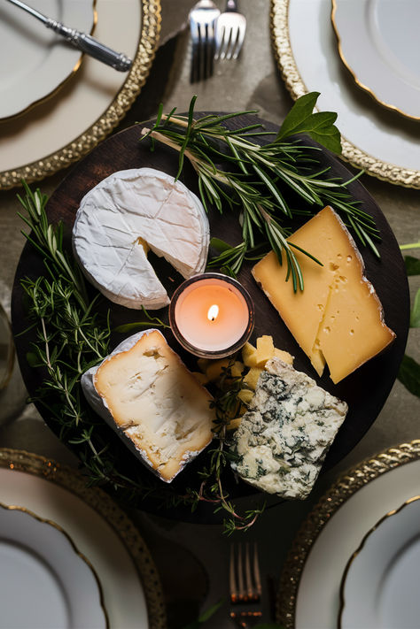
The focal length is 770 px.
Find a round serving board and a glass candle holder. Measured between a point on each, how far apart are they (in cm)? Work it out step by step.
Round serving board: at (267, 317), depth ≈ 54.8 cm
Glass candle holder: at (211, 315), depth ≈ 52.7 cm
Gap across the image ≈ 4.0 cm
Depth gap = 54.8 − 52.7 = 2.1 cm
Distance = √(gap across the image² + depth gap²) = √(4.0² + 2.1²) = 4.5 cm
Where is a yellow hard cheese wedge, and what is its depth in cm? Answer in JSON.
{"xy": [327, 298], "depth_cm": 53.7}
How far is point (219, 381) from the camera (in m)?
0.537
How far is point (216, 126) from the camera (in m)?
0.540
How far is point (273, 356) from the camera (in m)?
0.533
